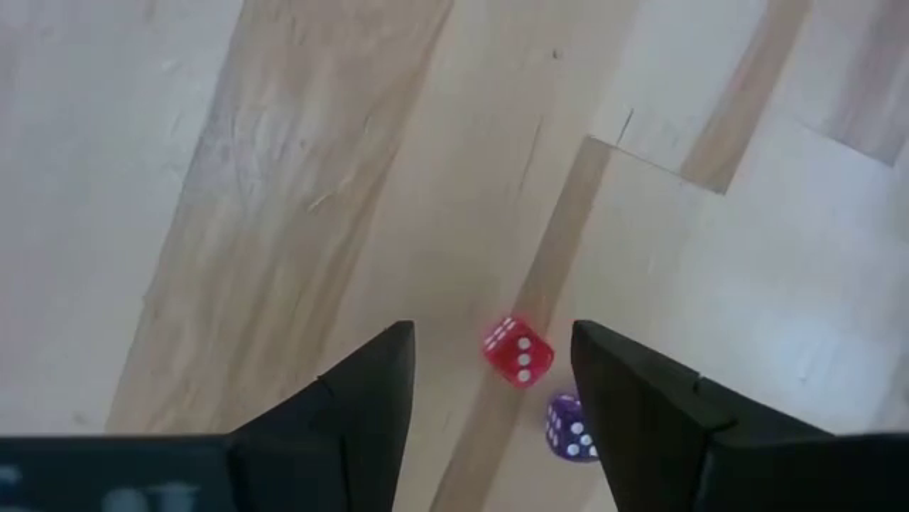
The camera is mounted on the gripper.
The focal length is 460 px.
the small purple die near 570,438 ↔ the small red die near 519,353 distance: 1 in.
